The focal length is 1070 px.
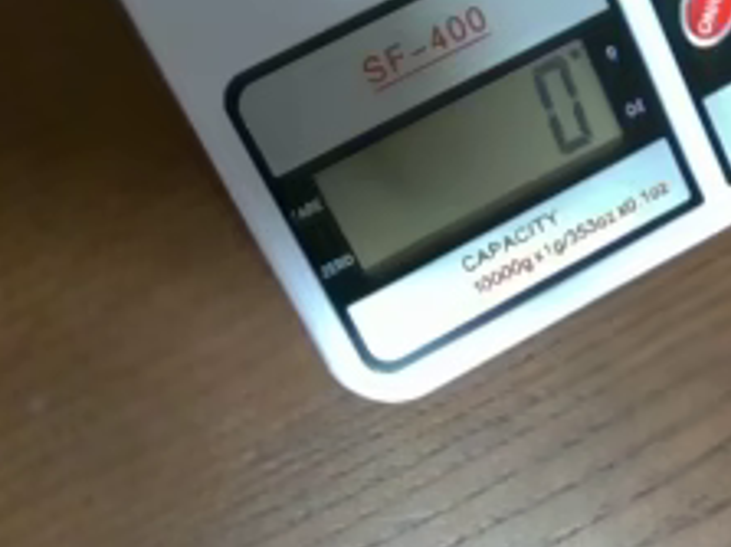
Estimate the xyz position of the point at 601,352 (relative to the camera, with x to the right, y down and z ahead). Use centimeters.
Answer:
(4.6, 1.5, 20.3)

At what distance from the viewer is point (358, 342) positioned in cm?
18.5

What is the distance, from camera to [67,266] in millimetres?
197

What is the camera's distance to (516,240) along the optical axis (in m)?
0.186

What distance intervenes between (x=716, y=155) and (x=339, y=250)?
0.070 m

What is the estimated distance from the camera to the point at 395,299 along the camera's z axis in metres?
0.185

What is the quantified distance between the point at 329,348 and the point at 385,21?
55 millimetres

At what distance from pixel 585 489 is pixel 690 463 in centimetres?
2.2

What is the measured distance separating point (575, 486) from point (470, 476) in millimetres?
21

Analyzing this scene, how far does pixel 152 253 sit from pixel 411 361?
51mm

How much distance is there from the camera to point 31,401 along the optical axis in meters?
0.197

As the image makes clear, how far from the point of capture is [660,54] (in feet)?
0.606

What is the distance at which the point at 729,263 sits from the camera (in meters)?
0.204

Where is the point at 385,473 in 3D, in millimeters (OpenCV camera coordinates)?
(4, 38, 201)

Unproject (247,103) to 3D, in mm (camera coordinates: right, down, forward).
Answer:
(-18, -27, 178)

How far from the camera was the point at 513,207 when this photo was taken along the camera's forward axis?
18.5cm

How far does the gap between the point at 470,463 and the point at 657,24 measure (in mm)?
87

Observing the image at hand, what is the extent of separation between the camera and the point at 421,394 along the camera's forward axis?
201mm
